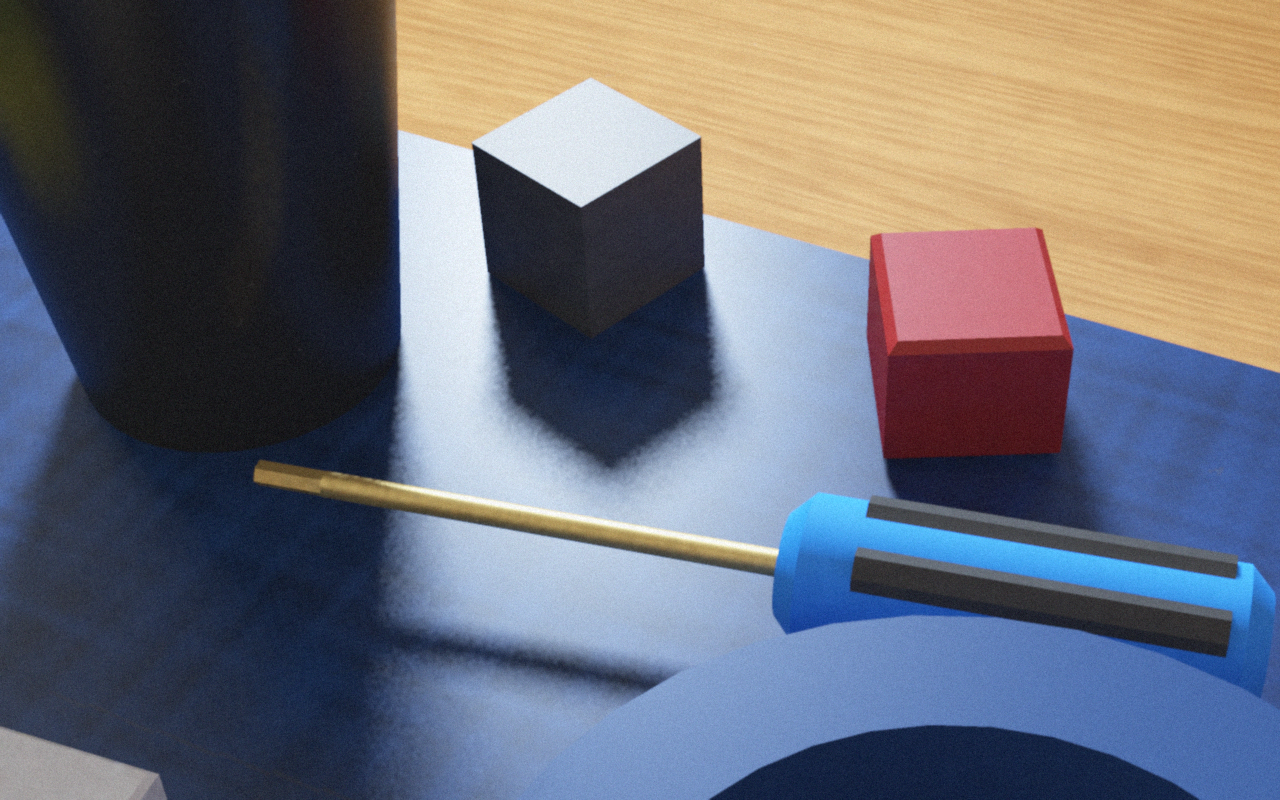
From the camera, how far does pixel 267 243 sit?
263 millimetres

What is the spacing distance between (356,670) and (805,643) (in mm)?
65

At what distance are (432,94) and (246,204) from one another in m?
1.322

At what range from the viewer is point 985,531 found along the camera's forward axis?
24.1cm

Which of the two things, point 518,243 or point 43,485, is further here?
point 518,243

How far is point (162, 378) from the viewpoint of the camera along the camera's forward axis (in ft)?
0.911

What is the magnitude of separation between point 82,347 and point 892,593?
122 mm

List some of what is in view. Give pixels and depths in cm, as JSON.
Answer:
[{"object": "cube", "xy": [591, 205], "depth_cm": 29.0}, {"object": "block", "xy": [967, 343], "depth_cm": 26.7}]

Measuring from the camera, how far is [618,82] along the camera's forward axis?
1557 millimetres

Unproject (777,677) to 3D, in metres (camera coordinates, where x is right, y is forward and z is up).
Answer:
(0.015, 0.220, -0.031)

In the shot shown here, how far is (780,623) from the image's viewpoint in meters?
0.248

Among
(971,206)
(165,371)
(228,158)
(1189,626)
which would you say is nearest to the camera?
(1189,626)

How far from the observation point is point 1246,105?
1.493 m

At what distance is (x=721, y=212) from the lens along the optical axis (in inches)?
55.87

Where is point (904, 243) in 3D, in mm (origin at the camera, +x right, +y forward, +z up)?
(38, 284, 23)

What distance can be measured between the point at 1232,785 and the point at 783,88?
1.365 m

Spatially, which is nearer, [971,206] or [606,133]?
[606,133]

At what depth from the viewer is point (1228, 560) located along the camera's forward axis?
235 millimetres
